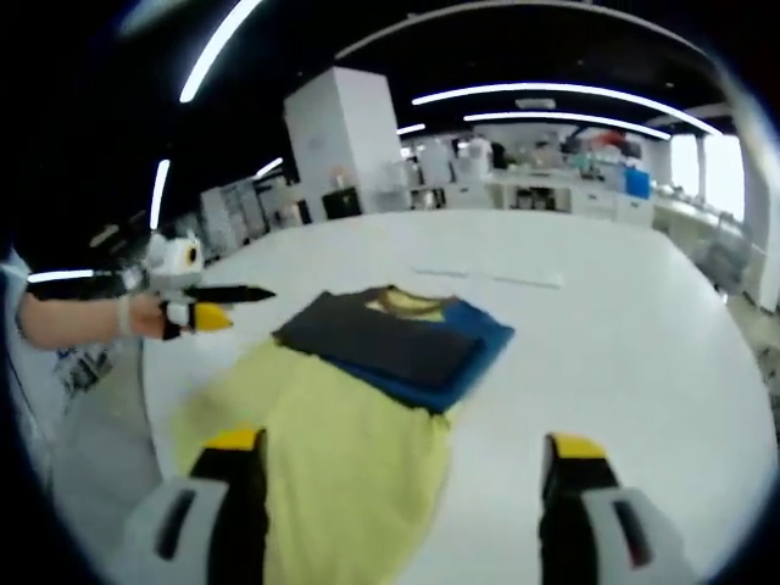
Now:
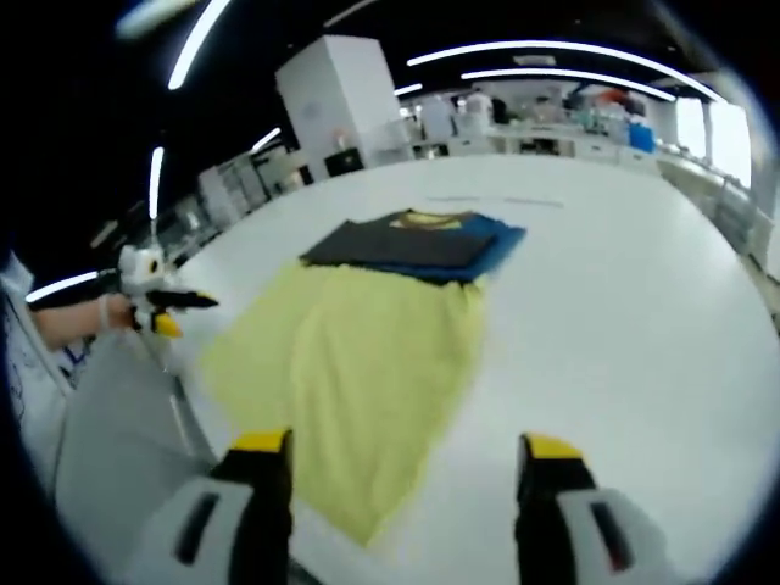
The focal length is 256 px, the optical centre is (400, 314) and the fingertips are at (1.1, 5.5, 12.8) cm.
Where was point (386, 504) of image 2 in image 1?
out of view
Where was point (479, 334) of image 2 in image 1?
[441, 476]
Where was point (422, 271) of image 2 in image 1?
[391, 385]
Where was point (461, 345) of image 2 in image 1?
[418, 493]
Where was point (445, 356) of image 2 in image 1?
[401, 501]
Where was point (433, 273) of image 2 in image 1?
[403, 392]
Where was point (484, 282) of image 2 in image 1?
[456, 411]
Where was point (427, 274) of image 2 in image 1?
[396, 391]
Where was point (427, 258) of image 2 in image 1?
[399, 368]
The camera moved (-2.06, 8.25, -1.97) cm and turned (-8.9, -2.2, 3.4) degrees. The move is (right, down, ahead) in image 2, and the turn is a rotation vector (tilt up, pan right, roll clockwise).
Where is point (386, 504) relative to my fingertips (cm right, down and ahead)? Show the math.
Same point in image 1: out of view, so can't triangulate
Estimated depth ≈ 12.1 cm
Right of the camera ≈ -0.9 cm
Down from the camera ≈ 11.3 cm
From the fingertips = (right, down, depth) - fingertips = (-0.9, 11.3, 12.1) - (1.1, 5.5, 12.8) = (-2.0, 5.8, -0.7) cm
Between the fingers? no
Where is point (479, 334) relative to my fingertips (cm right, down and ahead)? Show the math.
Same point in image 1: (441, 476)
Lens distortion: too large to triangulate
Estimated depth ≈ 20.9 cm
Right of the camera ≈ 6.7 cm
Down from the camera ≈ 1.7 cm
From the fingertips = (right, down, depth) - fingertips = (6.7, 1.7, 20.9) - (1.1, 5.5, 12.8) = (5.6, -3.8, 8.1) cm
Between the fingers? no
